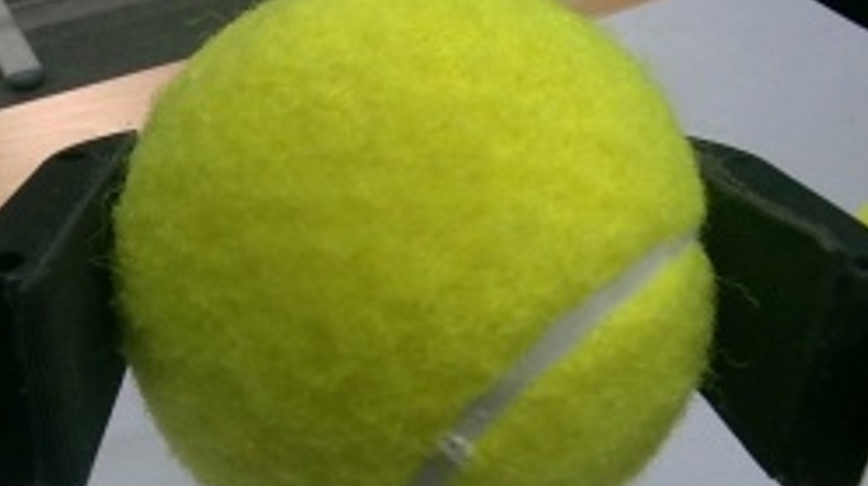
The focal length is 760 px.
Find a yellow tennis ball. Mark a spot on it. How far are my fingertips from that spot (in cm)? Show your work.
Where the fingertips would meet: pixel (379, 219), depth: about 10.8 cm
Yellow tennis ball: pixel (411, 260), depth: about 7.1 cm
Forward = object depth - fingertip depth = 7.1 - 10.8 = -3.7 cm
Right of the fingertips: about 0.1 cm
Down from the fingertips: about 0.5 cm
Straight-line distance = sqrt(forward^2 + right^2 + down^2) = sqrt((-3.7)^2 + 0.1^2 + 0.5^2) = 3.7 cm
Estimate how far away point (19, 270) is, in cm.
7.6
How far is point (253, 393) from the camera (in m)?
0.078
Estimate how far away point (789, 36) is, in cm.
52.0
